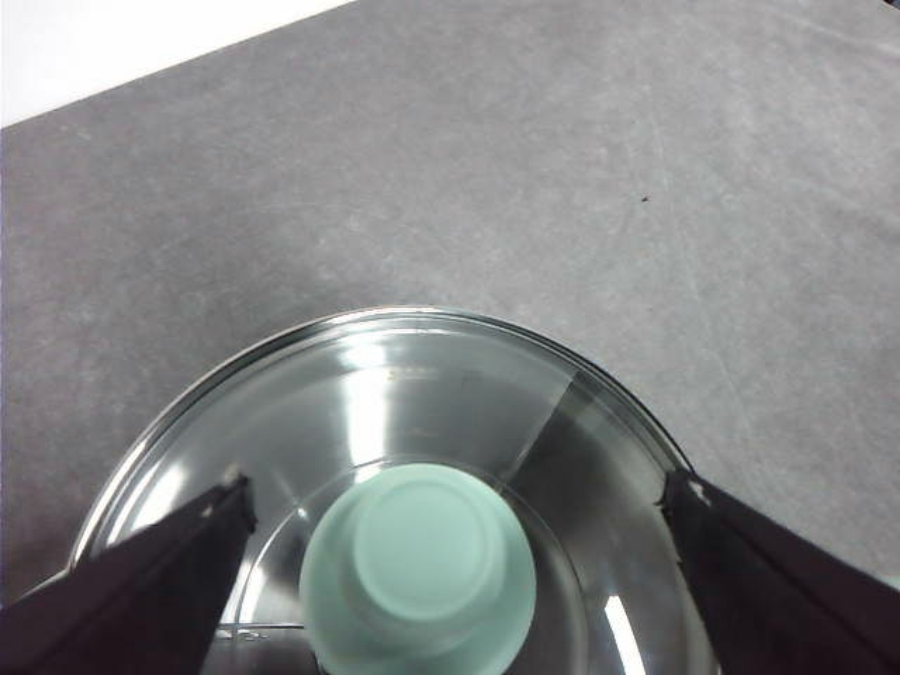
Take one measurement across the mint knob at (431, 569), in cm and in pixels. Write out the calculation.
Real size ≈ 4.7 cm
Opposite edges: (301, 569), (535, 569)
Apparent size = 535 - 301 = 234 px
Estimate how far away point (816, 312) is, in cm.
38.9
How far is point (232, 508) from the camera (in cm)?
11.3
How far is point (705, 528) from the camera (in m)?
0.103
